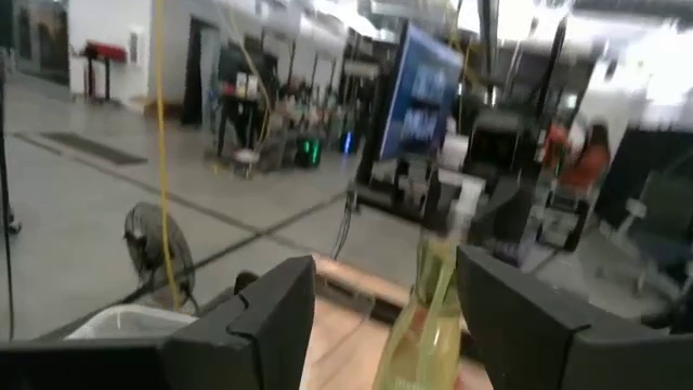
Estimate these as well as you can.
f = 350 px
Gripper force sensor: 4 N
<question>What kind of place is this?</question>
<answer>A large indoor workshop or lab</answer>
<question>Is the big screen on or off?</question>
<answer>on</answer>
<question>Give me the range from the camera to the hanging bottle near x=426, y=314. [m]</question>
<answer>roughly 0.3 m</answer>
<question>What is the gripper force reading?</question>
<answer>The gripper force sensor reads 4 N.</answer>
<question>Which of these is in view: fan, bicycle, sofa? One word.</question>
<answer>Fan</answer>
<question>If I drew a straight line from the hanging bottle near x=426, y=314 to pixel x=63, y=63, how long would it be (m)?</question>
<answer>roughly 7.1 m</answer>
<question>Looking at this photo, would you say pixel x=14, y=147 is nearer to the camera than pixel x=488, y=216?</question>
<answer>no</answer>
